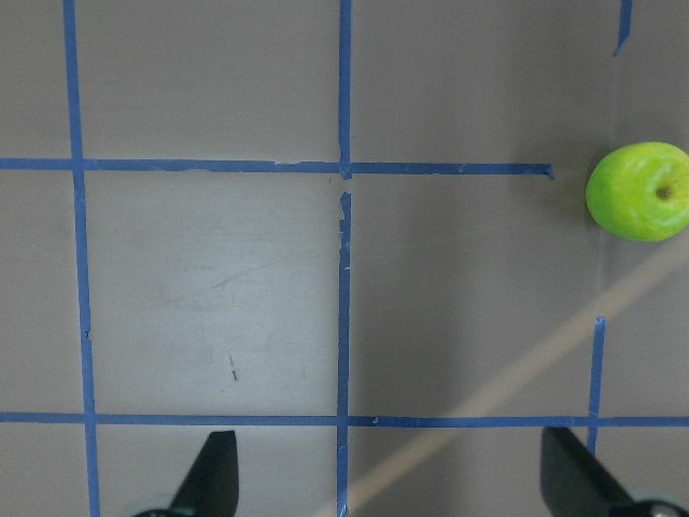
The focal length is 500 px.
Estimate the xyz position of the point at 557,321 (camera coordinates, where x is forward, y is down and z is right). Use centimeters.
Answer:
(46.8, 5.7, 19.7)

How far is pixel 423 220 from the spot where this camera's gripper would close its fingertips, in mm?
315

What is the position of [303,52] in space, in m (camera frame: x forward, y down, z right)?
(0.436, -0.182, -0.039)

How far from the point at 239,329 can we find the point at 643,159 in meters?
0.37

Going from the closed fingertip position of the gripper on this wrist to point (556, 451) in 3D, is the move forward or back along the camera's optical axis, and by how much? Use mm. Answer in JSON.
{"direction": "back", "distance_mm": 27}

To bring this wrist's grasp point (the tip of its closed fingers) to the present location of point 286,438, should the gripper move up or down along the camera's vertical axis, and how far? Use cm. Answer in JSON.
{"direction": "down", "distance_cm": 11.4}

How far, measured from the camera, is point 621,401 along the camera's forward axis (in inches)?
18.83

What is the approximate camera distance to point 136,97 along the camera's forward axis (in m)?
0.44

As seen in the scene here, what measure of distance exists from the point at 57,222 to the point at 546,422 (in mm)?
494

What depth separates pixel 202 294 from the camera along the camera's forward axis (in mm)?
463

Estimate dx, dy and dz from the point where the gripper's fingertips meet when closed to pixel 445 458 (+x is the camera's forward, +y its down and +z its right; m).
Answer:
(0.325, 0.135, 0.083)

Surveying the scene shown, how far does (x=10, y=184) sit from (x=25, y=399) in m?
0.20

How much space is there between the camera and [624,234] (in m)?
0.41

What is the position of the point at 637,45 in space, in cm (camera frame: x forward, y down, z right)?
(43.7, -18.9, 25.5)

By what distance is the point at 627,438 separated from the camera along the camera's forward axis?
0.48 m

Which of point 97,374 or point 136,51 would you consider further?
point 97,374

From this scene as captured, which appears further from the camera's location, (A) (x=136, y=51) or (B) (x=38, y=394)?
(B) (x=38, y=394)

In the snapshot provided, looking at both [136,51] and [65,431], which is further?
[65,431]

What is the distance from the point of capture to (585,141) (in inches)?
17.64

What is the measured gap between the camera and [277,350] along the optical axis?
0.47m

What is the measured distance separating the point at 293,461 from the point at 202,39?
0.40 metres

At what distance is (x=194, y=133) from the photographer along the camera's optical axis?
44.4 centimetres

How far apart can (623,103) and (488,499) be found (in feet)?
1.29

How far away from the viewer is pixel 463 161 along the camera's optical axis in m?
0.45

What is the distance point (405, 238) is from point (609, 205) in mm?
171
